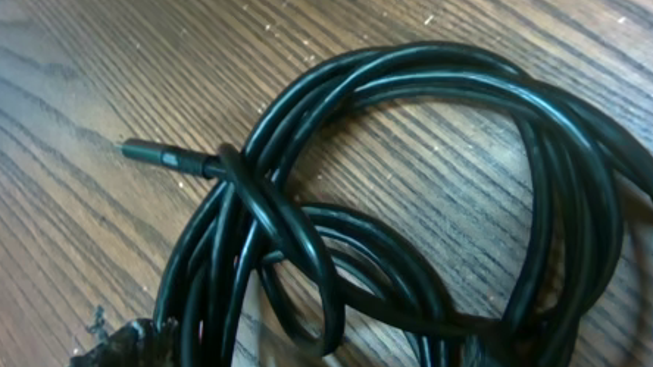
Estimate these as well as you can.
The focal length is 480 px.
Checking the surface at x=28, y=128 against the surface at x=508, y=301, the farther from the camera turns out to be the surface at x=28, y=128.
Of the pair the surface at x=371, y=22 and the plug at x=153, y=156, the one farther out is the plug at x=153, y=156.
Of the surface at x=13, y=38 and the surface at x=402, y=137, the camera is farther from the surface at x=13, y=38.
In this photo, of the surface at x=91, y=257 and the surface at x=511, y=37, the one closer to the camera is the surface at x=511, y=37.
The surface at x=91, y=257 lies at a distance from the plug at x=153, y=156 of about 5.1 cm.
